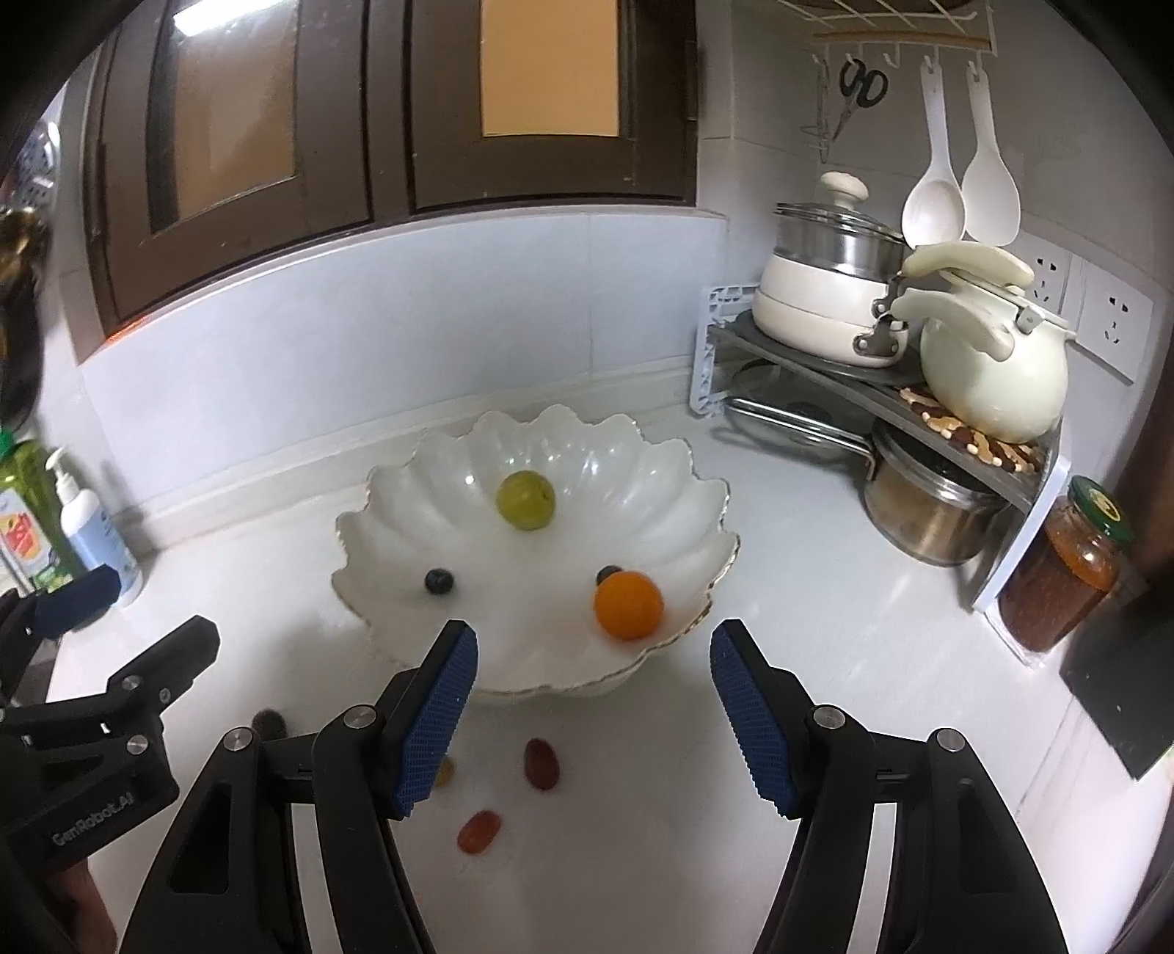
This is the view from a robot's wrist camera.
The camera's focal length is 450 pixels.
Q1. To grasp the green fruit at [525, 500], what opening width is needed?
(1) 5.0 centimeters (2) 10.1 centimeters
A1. (1) 5.0 centimeters

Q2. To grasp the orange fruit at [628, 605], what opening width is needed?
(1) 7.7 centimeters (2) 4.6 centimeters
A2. (2) 4.6 centimeters

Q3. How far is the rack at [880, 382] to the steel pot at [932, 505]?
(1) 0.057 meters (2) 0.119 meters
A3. (2) 0.119 meters

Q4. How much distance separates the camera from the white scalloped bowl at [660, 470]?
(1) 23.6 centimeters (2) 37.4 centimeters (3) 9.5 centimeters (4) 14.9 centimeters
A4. (2) 37.4 centimeters

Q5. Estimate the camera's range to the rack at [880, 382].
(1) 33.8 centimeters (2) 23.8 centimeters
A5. (1) 33.8 centimeters

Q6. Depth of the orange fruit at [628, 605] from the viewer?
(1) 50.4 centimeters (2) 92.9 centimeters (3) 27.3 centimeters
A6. (3) 27.3 centimeters

